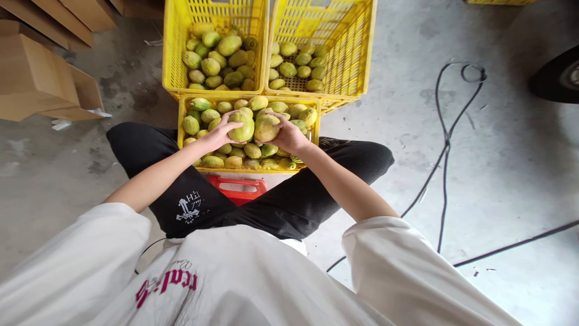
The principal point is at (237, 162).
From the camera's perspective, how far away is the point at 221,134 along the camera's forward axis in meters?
0.293

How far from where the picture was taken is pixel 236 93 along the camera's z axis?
1.576ft

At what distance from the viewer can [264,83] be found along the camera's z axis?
475 mm

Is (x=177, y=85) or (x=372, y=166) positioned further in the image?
(x=177, y=85)

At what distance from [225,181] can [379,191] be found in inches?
34.79

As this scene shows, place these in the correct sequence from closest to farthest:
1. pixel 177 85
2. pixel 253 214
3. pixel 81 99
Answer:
pixel 253 214, pixel 177 85, pixel 81 99

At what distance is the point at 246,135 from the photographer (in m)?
0.336

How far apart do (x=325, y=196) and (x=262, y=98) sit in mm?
404

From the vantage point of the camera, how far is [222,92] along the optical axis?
480mm

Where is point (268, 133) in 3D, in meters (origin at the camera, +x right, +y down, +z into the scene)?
(0.074, -0.092, 0.332)

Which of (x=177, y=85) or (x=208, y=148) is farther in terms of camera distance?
(x=177, y=85)

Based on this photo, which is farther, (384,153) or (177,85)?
(177,85)

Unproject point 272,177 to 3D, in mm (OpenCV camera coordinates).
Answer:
(192, 97, 756)

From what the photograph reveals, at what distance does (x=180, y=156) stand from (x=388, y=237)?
1.208ft

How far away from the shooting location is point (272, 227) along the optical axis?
322mm

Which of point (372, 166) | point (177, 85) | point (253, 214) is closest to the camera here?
point (372, 166)

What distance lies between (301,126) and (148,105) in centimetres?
76.5

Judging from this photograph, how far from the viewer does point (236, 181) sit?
65.8 centimetres

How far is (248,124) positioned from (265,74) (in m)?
0.328

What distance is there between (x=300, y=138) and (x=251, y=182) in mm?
412

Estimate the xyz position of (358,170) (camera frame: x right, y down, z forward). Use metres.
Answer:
(0.241, 0.018, 0.278)

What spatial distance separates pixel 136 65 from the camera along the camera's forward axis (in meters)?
0.713

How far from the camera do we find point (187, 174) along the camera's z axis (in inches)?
13.33
